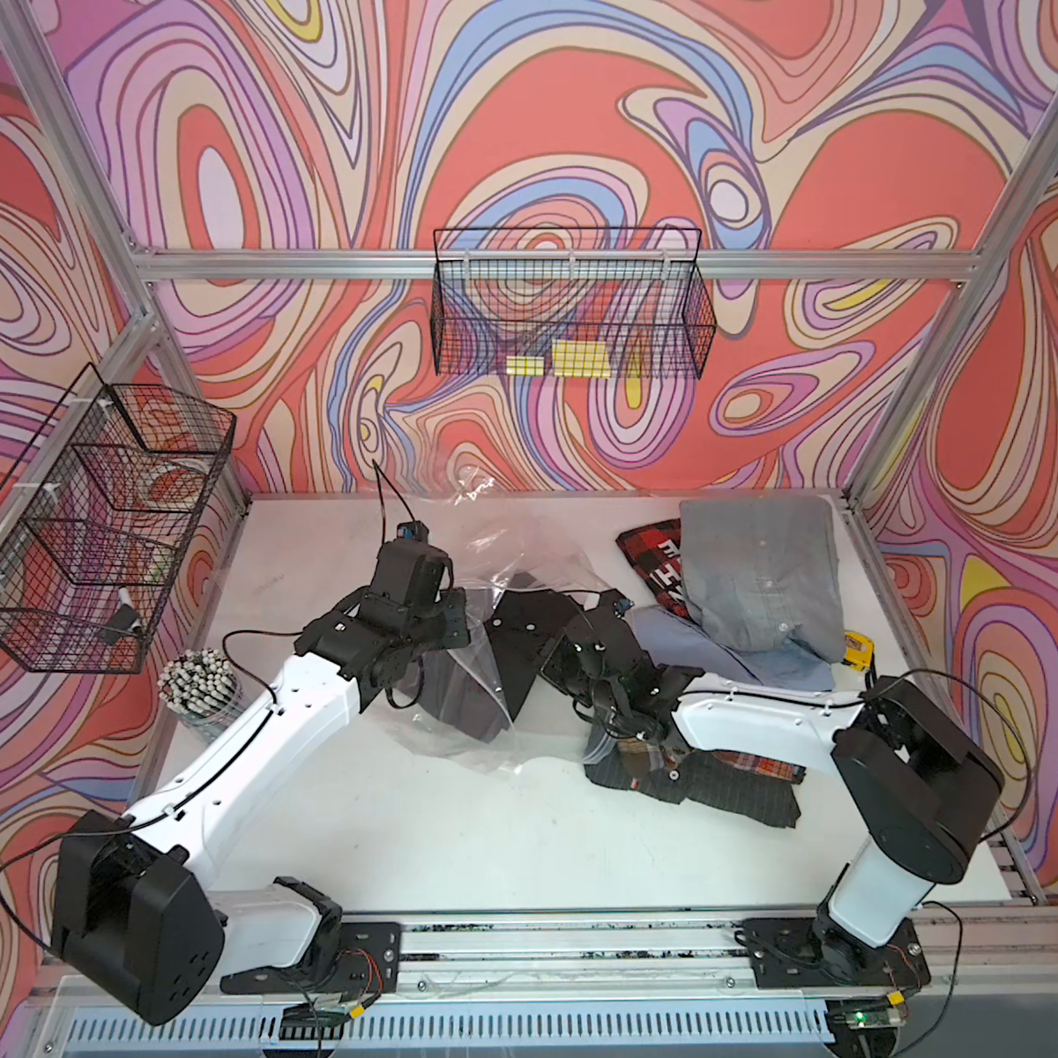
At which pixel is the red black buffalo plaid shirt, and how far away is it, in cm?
(655, 552), 108.8 cm
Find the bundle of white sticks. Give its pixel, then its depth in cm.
(202, 681), 76.9 cm
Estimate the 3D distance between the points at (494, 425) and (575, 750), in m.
0.579
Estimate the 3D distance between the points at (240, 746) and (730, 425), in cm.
97.7
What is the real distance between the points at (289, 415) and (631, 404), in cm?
60.0
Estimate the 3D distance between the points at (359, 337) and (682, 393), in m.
0.549
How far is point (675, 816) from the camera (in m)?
0.856
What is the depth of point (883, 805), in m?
0.463
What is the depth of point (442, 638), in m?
0.724
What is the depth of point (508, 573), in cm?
92.3
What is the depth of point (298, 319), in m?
1.001
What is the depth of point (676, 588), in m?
1.038
